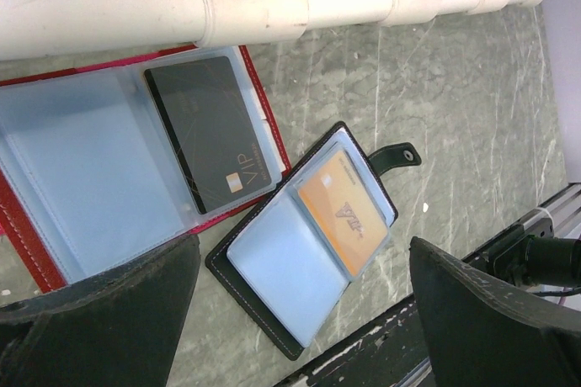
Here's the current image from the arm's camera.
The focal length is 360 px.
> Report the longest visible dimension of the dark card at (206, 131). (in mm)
84 millimeters.
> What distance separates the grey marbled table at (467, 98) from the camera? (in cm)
Depth: 43.0 centimeters.
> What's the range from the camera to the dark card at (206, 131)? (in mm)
I'd estimate 217 millimeters.
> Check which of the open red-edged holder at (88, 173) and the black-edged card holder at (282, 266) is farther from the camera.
Looks like the black-edged card holder.
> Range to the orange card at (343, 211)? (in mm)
The orange card at (343, 211) sits about 278 millimeters away.
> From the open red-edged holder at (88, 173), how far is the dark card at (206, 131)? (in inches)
The distance is about 2.6 inches.
